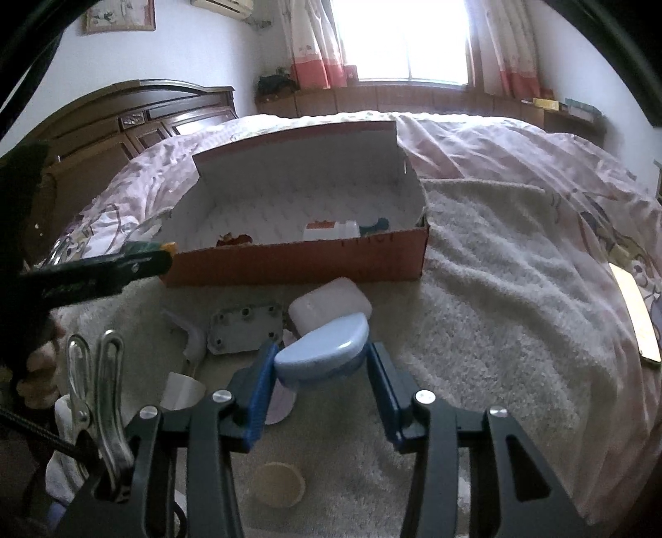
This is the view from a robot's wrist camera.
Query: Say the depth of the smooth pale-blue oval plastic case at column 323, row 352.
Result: About 10.6 centimetres.
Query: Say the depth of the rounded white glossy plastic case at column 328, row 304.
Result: About 18.0 centimetres.
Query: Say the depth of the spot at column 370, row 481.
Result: About 11.3 centimetres.
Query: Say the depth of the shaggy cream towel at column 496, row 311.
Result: About 16.4 centimetres.
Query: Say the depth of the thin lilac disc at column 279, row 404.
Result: About 15.2 centimetres.
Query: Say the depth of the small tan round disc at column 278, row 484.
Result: About 11.1 centimetres.
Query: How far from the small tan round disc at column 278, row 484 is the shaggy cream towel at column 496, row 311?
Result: About 19.7 centimetres.
